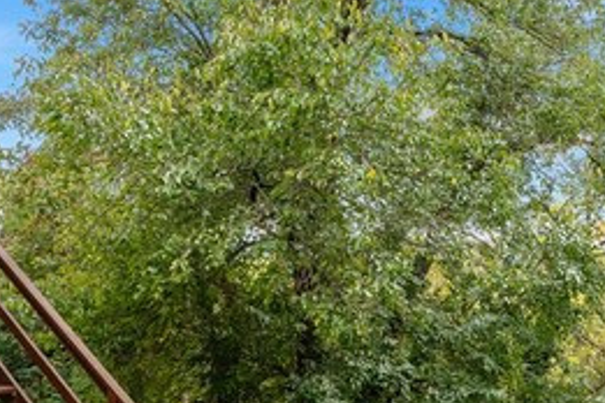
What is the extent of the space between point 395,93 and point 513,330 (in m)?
3.93

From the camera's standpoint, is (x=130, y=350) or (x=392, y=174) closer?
(x=392, y=174)

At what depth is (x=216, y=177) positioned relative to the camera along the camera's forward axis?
7.84 meters

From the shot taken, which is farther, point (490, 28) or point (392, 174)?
point (490, 28)

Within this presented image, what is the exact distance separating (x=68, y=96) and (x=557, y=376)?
25.5 feet

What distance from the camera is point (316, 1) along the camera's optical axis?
8.04 meters

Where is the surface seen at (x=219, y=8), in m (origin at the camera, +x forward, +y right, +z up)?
(9.26, -0.86, 2.04)

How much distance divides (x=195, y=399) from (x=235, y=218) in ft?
17.3

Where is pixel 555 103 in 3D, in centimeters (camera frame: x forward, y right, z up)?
(1020, 315, 121)

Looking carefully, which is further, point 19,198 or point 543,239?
point 19,198

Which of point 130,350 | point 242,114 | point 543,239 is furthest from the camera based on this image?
point 130,350

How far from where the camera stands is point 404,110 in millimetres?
7882

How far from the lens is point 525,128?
10.4 metres

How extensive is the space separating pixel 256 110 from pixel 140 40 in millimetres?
3599

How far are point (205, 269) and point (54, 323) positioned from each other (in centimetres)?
308

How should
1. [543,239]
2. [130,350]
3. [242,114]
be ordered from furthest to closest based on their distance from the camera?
1. [130,350]
2. [543,239]
3. [242,114]

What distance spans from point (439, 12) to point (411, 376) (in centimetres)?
479

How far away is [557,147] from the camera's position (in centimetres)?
1075

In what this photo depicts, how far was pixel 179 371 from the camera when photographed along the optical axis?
11.5 metres

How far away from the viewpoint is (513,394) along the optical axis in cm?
1085

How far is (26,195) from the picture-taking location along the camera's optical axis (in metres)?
11.9

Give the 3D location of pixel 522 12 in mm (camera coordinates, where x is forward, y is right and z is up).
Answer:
(10260, 2724, 2298)

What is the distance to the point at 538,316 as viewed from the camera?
972 centimetres
